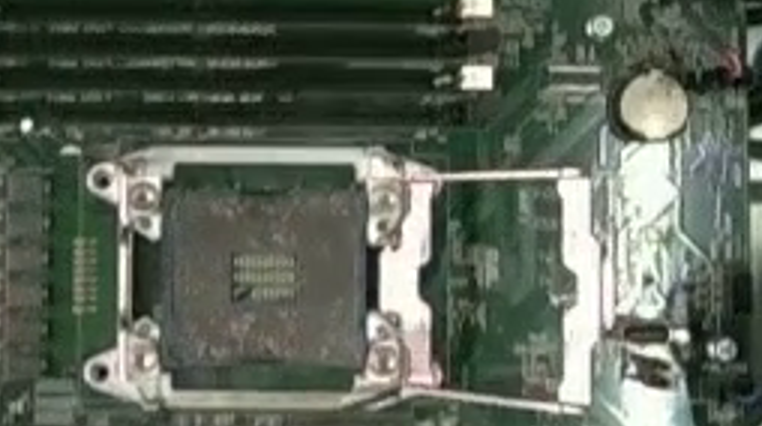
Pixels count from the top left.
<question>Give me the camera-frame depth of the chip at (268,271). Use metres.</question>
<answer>0.346 metres.</answer>
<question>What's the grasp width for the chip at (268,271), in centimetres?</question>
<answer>5.9 centimetres.</answer>
